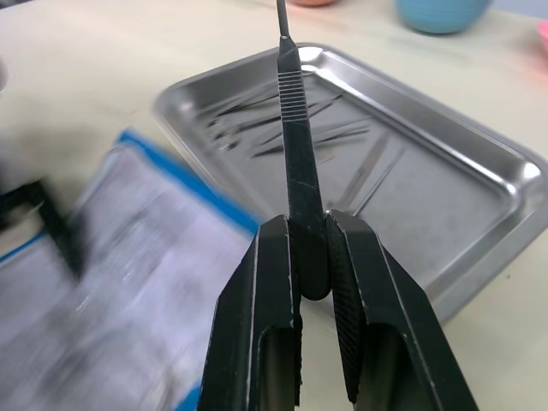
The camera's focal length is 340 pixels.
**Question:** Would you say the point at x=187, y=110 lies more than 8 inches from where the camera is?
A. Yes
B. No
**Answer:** A. Yes

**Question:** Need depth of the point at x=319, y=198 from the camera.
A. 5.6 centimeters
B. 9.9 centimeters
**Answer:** B. 9.9 centimeters

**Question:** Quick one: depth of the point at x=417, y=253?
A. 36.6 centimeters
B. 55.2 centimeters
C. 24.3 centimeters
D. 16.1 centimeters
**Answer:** C. 24.3 centimeters

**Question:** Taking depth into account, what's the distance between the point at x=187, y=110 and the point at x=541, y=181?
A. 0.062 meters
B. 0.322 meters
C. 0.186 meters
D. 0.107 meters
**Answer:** B. 0.322 meters

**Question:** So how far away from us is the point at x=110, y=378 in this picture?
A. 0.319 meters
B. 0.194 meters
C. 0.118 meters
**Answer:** B. 0.194 meters

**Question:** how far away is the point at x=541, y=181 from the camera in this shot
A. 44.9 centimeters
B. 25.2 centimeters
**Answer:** B. 25.2 centimeters

